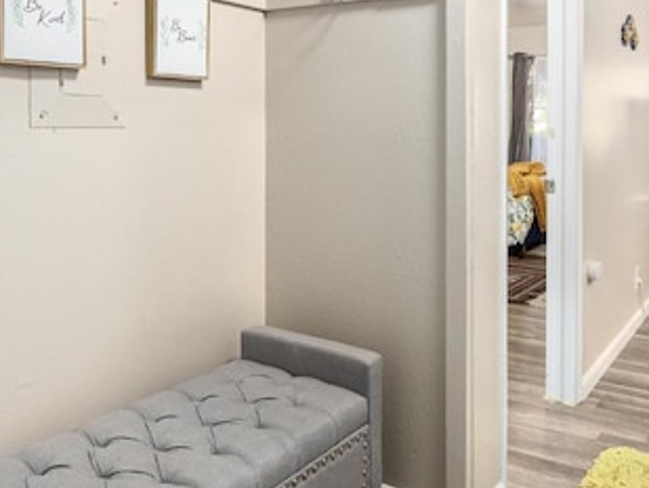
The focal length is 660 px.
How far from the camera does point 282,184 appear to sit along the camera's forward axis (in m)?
2.22

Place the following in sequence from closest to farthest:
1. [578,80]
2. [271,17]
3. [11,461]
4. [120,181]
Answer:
[11,461], [120,181], [271,17], [578,80]

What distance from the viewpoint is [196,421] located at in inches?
65.6

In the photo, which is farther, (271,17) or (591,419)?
(591,419)

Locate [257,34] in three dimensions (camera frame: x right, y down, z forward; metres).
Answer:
(-0.22, -0.69, 2.15)

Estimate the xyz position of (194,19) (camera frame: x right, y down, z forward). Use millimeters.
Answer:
(-374, -653, 1919)

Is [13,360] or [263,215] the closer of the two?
[13,360]

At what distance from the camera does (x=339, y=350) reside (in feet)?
6.20

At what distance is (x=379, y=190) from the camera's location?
2001mm

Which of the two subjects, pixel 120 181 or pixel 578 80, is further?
pixel 578 80

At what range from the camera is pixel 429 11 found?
5.97 feet

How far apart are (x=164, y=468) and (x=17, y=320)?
1.67 feet

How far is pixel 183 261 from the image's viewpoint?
201cm

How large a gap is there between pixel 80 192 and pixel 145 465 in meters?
0.69

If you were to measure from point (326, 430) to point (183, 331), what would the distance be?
0.57 meters

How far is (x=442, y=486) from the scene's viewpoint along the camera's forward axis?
198 centimetres

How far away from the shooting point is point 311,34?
207 centimetres

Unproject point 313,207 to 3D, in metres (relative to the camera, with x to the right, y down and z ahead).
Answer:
(-0.03, -0.12, 2.15)

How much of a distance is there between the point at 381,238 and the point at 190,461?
837 millimetres

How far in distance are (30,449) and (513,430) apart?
1791mm

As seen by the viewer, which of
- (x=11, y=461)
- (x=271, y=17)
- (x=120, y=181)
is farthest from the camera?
(x=271, y=17)

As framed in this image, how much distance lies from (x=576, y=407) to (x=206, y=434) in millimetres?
1844

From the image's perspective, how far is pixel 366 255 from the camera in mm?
2050
